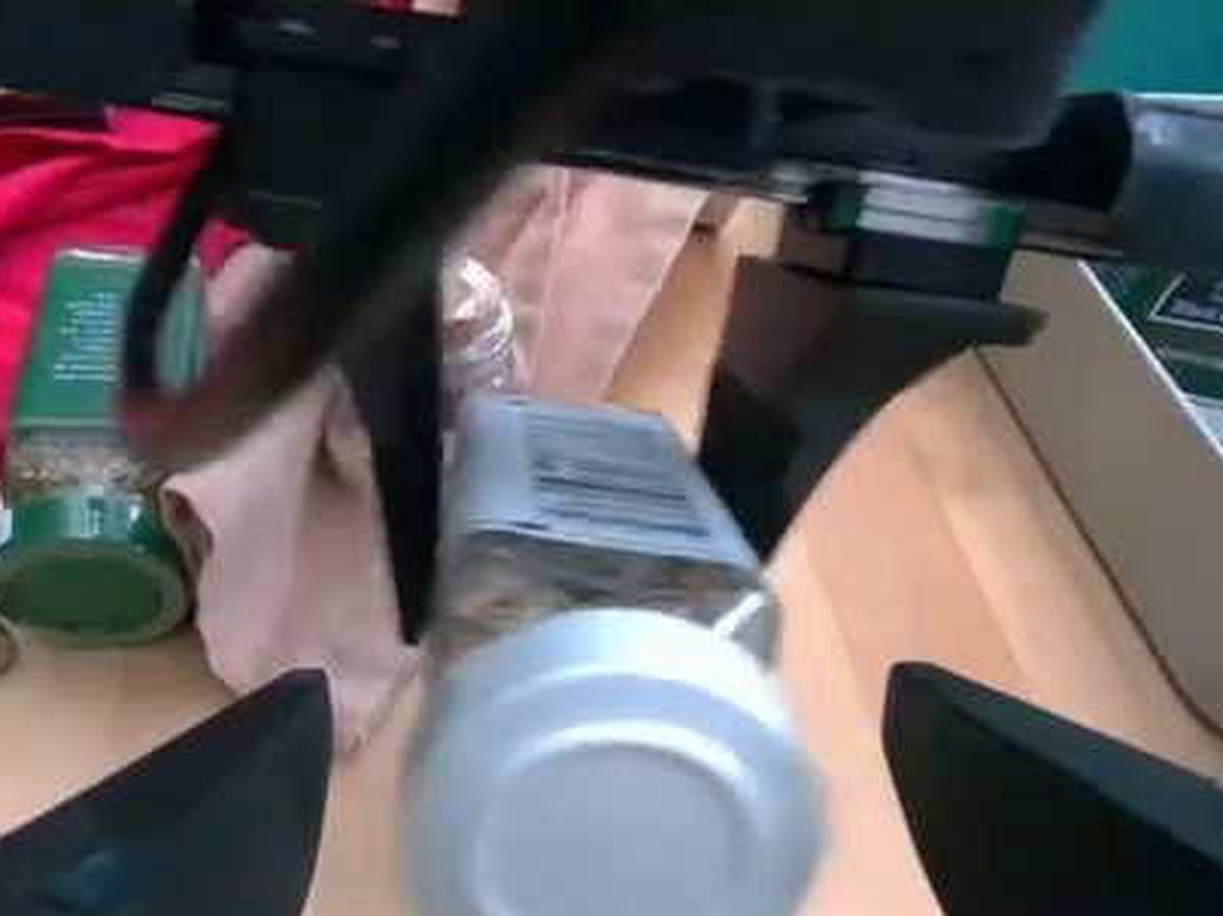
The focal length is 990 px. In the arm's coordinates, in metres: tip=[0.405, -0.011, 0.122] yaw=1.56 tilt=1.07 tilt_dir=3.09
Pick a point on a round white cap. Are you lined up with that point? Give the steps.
Round white cap: pixel (614, 814)
Spot straight below the gripper: (612, 712)
Error right in the picture ≈ -0.001 m
Error up in the picture ≈ -0.013 m
Picture right, in the arm's axes = (cos(yaw), sin(yaw)) = (cos(1.56), sin(1.56)) = (0.011, 1.000)
Picture up, in the arm's axes = (-sin(yaw), cos(yaw)) = (-1.000, 0.011)
Move = error right × picture right + error up × picture up = -0.001 × (0.011, 1.000) + (-0.013) × (-1.000, 0.011) = (0.013, -0.001) m
New position = tip + move = (0.405, -0.011) + (0.013, -0.001) = (0.418, -0.012) m
Length of the move = √(0.013² + (-0.001)²) = 0.013 m
Lined up (within 0.02 m)? 0.013 < 0.02, so yes
